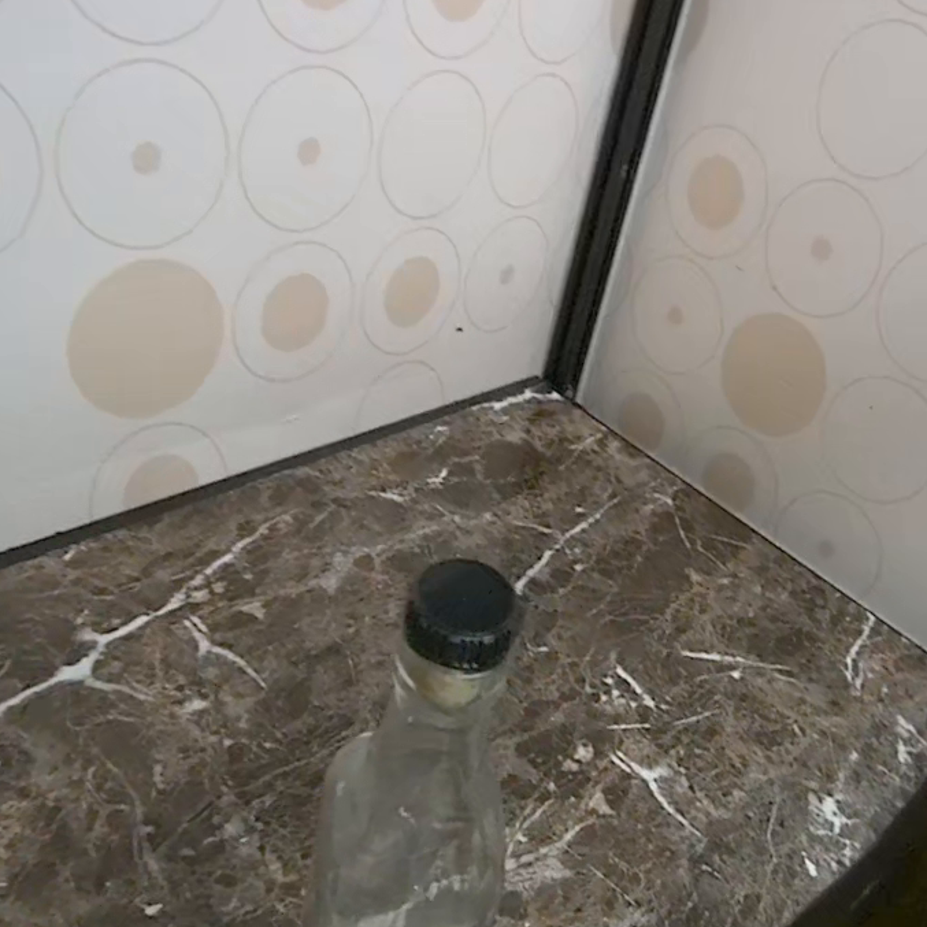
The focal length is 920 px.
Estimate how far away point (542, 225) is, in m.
0.840
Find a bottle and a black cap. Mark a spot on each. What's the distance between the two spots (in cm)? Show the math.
Bottle: pixel (411, 833), depth: about 25.4 cm
Black cap: pixel (466, 599), depth: about 23.0 cm
Offset across the image: about 6.5 cm
Depth offset = 25.4 - 23.0 = 2.4 cm
Straight-line distance = sqrt(offset across the image^2 + depth offset^2) = sqrt(6.5^2 + 2.4^2) = 6.9 cm
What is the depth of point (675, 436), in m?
0.916
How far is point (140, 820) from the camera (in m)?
0.454
